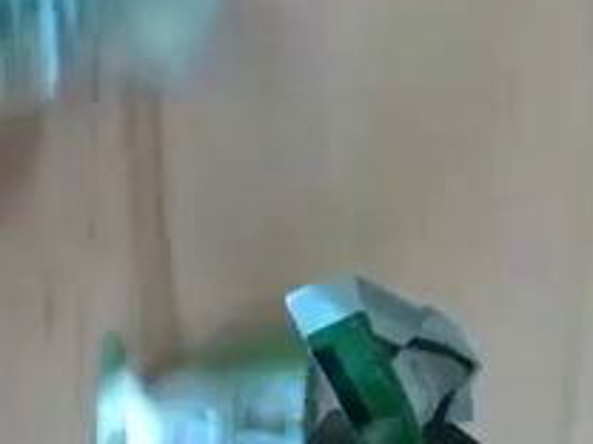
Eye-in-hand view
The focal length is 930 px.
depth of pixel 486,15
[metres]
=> 0.17
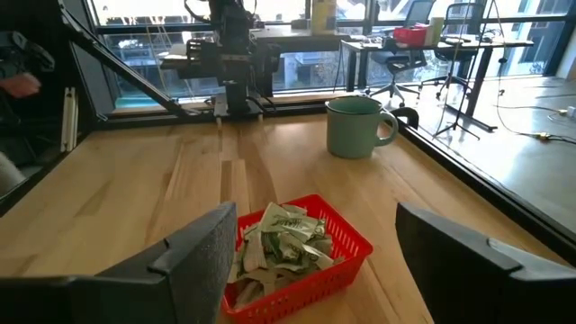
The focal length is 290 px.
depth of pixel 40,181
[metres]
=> 0.52
